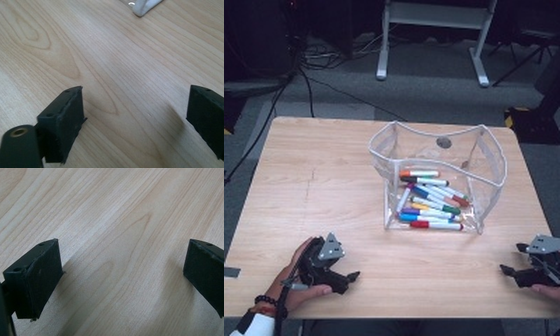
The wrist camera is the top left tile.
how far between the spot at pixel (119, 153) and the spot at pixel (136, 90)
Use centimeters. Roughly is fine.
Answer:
5
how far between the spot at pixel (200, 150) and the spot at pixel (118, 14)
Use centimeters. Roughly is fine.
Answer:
13
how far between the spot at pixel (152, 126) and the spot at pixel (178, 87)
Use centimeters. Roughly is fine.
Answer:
4
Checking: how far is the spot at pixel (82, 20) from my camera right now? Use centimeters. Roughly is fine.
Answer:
14
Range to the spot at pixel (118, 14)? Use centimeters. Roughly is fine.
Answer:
14
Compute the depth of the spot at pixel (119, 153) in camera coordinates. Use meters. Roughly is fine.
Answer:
0.10
